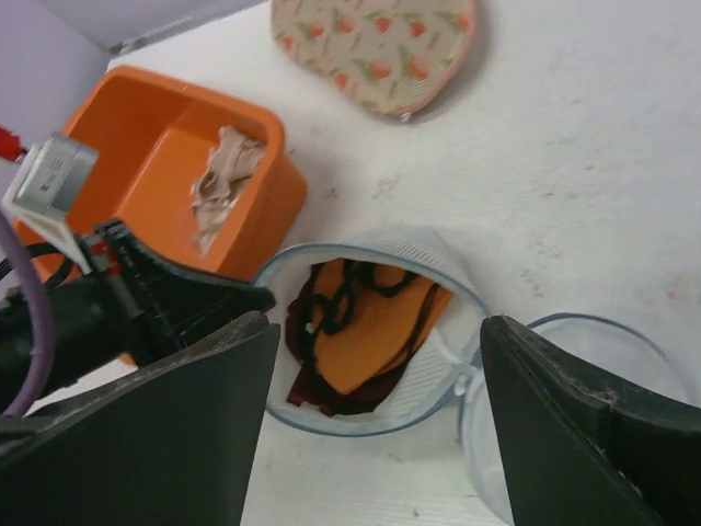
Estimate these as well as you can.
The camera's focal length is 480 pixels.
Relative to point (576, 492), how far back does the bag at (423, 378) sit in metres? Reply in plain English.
Roughly 0.263 metres.
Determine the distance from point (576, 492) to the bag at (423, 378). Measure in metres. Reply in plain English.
Best guess: 0.267 metres.
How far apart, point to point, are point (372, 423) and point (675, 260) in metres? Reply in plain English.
Roughly 0.268 metres.
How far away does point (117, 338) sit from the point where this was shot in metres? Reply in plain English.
Around 0.290 metres.
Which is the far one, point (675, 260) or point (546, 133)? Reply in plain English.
Point (546, 133) is more distant.
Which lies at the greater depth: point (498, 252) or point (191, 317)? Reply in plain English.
It's point (498, 252).
